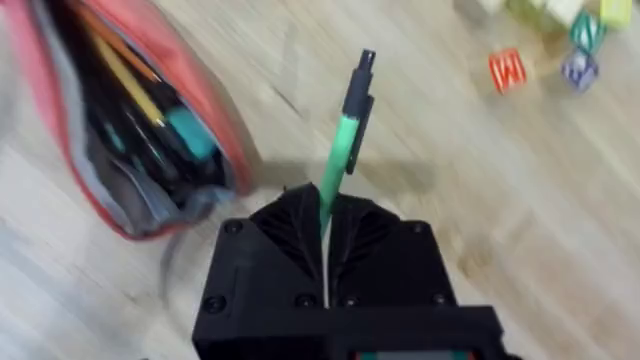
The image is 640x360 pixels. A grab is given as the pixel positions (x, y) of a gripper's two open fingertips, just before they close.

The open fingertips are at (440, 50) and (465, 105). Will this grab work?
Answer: No

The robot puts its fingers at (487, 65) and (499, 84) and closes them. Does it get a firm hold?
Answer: No

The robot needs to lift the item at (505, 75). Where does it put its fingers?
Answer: [[485, 49], [502, 99]]

